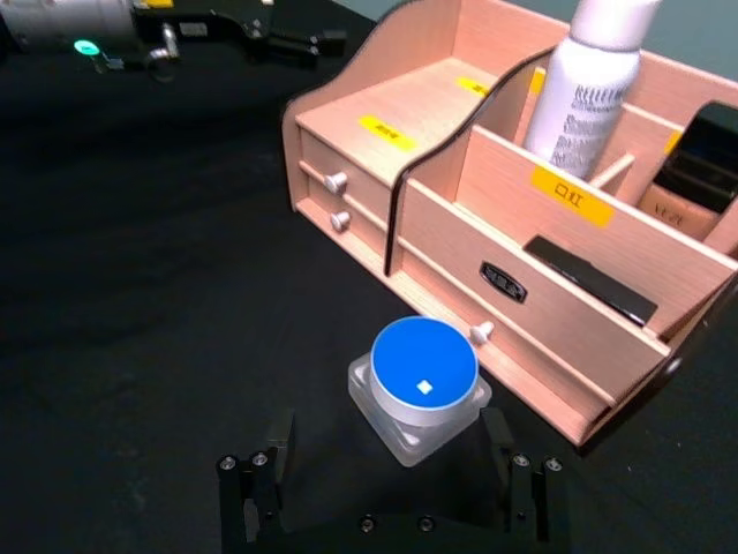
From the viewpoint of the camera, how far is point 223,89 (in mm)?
521

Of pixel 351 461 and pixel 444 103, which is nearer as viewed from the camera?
pixel 351 461

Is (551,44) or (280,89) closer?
(551,44)

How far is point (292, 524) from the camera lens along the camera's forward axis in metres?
0.227

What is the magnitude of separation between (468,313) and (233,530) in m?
0.206

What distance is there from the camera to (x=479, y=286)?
0.870 ft

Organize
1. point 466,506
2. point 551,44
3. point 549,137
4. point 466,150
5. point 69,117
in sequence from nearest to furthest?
point 466,506 → point 549,137 → point 466,150 → point 551,44 → point 69,117

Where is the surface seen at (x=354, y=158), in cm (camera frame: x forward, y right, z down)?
(29.5, -0.7, -7.7)

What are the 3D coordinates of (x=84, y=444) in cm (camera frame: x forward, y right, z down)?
(25.0, -15.7, 9.3)

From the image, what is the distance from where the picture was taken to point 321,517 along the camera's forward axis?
230 millimetres

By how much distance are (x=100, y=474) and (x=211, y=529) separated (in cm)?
6.9

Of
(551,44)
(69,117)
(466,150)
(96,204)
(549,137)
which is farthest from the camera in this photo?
(69,117)

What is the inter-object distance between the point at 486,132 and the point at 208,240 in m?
0.221

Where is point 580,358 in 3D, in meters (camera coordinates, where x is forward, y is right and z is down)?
(0.231, 0.110, 0.041)

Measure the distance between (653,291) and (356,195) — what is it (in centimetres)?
18.9

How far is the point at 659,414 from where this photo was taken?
27.1 centimetres

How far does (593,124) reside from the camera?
0.794ft

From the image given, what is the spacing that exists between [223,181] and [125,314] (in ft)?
0.501

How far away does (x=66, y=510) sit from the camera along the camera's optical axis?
9.01 inches

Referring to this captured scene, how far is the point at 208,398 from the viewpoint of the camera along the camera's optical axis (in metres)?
0.270

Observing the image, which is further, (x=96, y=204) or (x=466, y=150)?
(x=96, y=204)

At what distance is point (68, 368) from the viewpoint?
280mm

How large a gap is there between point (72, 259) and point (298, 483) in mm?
244
